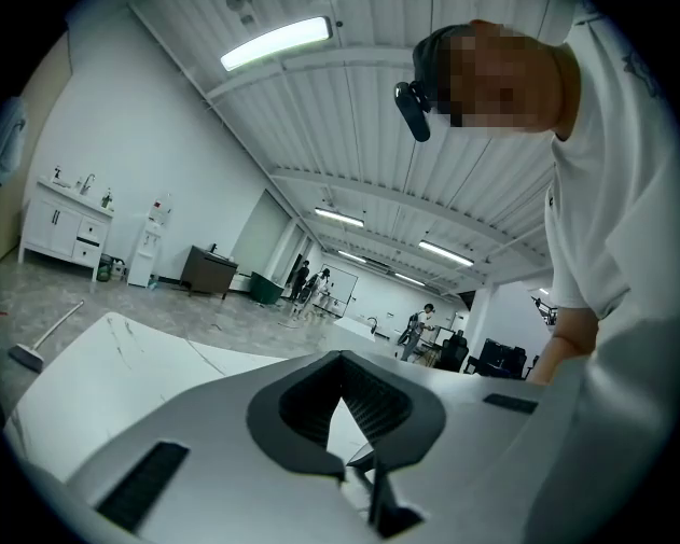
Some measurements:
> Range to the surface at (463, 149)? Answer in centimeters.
129.3 cm or so.
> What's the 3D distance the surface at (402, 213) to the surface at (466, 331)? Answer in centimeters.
The distance is about 363.4 cm.
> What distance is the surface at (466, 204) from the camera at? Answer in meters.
2.022 m from the camera.
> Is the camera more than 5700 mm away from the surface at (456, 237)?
no
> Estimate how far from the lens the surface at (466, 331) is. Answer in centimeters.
I'd estimate 369.7 cm.
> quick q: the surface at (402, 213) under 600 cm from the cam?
yes
